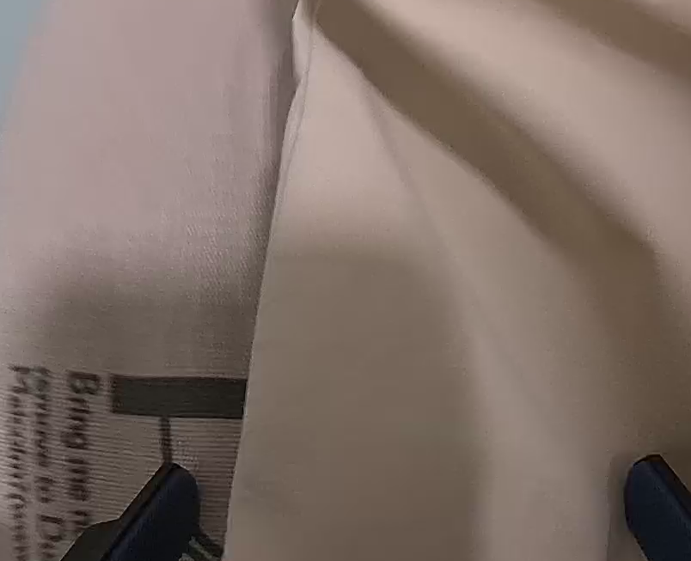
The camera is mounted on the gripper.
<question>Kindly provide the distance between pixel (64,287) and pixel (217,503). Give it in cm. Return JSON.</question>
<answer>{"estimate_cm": 5.9}</answer>
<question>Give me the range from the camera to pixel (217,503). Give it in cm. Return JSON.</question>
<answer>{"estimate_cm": 10.2}</answer>
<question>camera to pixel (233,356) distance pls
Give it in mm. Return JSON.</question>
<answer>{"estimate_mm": 107}</answer>
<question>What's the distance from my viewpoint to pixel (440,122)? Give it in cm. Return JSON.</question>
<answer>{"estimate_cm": 11.9}</answer>
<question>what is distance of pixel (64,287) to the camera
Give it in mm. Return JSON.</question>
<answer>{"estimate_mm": 109}</answer>
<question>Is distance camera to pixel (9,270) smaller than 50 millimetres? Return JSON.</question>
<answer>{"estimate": false}</answer>
